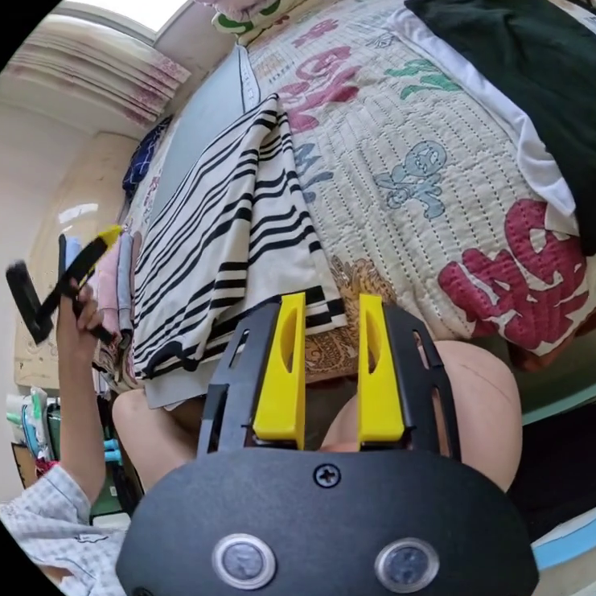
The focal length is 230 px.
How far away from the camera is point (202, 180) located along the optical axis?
56.1cm

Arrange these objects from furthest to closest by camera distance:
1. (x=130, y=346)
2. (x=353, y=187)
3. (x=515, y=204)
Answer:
(x=130, y=346) > (x=353, y=187) > (x=515, y=204)

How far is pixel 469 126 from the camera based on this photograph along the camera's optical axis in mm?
200

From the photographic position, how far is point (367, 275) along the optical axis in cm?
28.8

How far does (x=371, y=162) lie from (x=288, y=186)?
152mm

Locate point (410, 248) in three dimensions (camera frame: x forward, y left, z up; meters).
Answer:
(0.258, -0.140, 0.063)

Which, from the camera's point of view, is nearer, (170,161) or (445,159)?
(445,159)

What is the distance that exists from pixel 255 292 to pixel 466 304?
1.001 ft

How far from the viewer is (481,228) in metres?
0.203

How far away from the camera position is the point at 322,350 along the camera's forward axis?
1.114ft

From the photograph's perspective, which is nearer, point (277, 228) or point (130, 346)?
point (277, 228)

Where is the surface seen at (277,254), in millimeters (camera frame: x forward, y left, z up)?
(352, 32, 68)

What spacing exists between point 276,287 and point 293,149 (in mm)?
305

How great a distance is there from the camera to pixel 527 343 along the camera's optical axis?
0.193 metres

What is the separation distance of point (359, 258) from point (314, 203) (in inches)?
4.99

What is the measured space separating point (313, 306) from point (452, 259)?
192 millimetres

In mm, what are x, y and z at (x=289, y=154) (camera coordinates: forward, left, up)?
(406, 24, 285)

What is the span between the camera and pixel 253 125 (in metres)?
0.432

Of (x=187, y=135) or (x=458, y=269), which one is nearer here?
(x=458, y=269)

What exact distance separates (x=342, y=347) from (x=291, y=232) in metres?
0.192

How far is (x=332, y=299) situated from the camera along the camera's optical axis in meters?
0.307

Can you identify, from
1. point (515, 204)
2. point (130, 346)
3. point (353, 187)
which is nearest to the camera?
point (515, 204)

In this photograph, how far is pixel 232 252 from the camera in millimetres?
394
